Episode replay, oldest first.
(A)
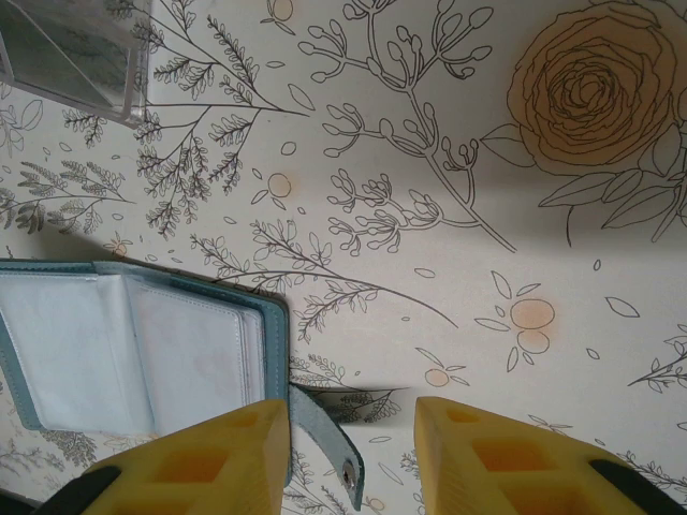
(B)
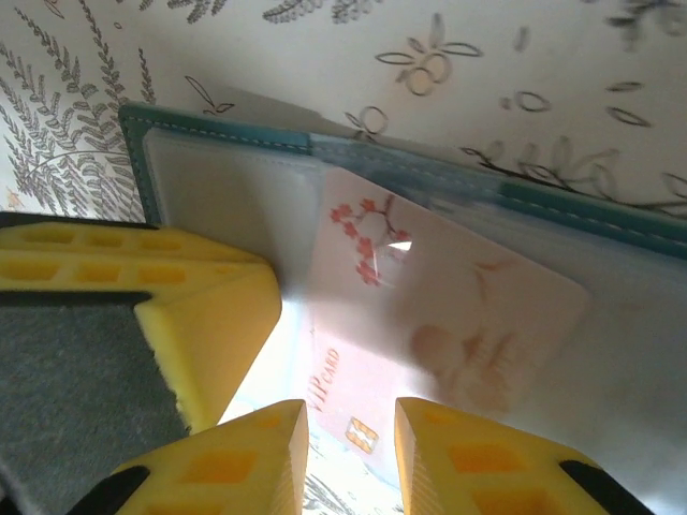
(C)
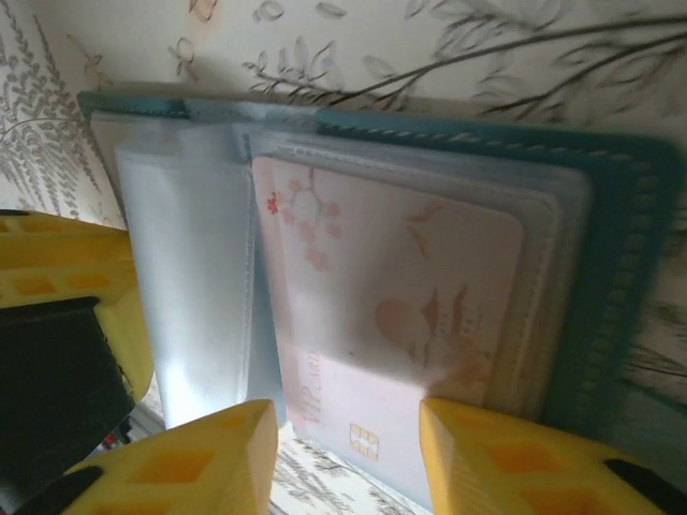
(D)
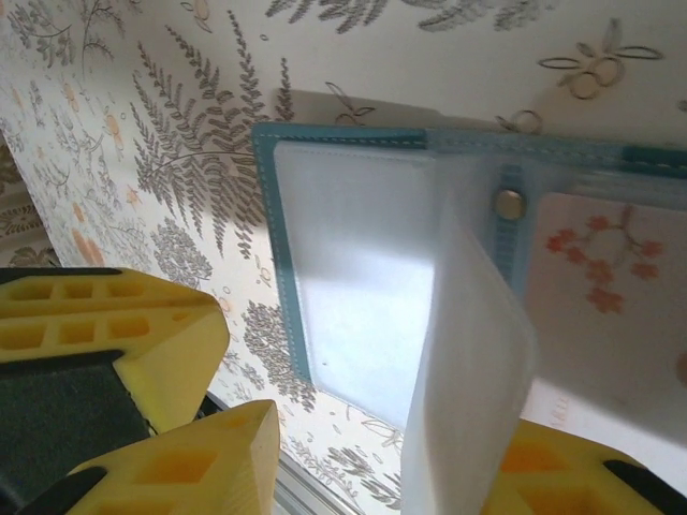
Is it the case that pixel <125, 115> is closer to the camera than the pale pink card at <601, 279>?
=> no
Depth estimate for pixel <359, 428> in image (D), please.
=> about 18.8 cm
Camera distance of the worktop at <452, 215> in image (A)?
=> about 12.9 cm
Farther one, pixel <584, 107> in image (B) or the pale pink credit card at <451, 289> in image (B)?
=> the pale pink credit card at <451, 289> in image (B)
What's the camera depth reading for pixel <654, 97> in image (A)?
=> about 10.0 cm
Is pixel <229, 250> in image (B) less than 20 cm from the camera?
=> yes
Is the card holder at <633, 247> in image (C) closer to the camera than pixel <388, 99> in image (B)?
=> yes
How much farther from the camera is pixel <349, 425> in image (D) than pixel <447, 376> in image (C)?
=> 10.8 cm
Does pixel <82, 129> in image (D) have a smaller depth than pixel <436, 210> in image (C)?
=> no
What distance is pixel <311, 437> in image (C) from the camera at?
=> about 12.1 cm
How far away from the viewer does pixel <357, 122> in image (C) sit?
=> about 7.6 cm
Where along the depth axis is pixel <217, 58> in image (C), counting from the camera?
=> about 9.3 cm
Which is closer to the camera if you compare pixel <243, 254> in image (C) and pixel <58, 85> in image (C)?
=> pixel <243, 254> in image (C)
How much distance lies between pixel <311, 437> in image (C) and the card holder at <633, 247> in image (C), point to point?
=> about 9.6 cm
